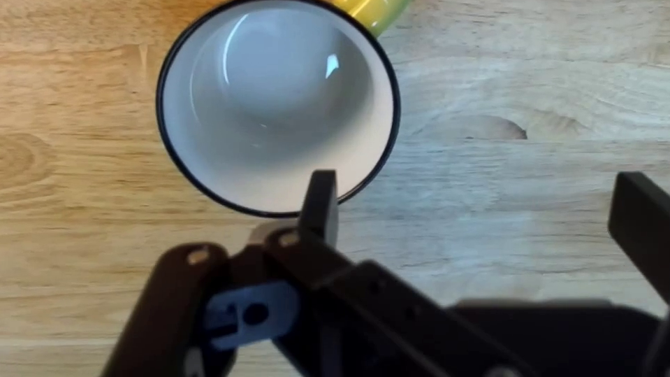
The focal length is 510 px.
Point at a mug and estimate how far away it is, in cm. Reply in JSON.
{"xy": [277, 94], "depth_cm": 28.6}
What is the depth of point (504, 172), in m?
0.329
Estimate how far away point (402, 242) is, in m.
0.339
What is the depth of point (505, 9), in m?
0.291
